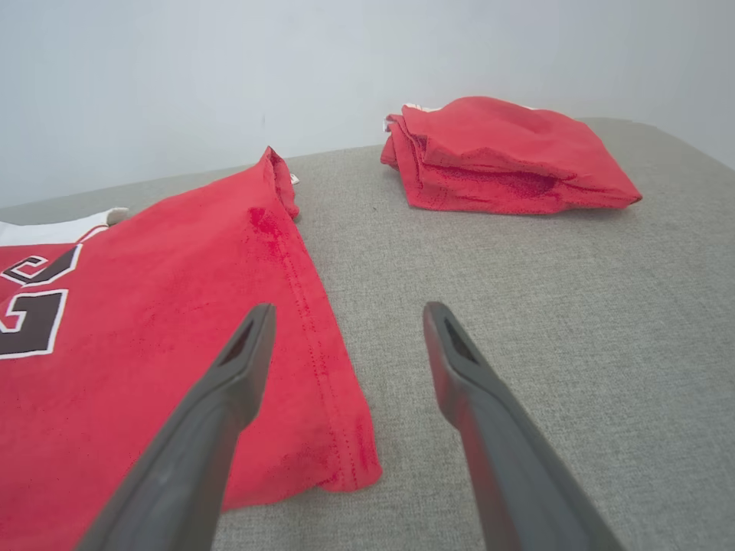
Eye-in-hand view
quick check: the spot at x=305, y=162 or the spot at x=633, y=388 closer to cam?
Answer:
The nearer one is the spot at x=633, y=388.
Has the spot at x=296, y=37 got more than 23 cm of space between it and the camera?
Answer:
Yes.
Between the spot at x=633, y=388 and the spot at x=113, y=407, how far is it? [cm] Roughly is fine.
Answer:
roughly 22 cm
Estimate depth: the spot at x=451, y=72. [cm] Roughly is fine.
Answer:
Roughly 50 cm.
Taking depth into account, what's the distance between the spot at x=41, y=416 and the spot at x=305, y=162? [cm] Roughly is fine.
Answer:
I'd say 29 cm.
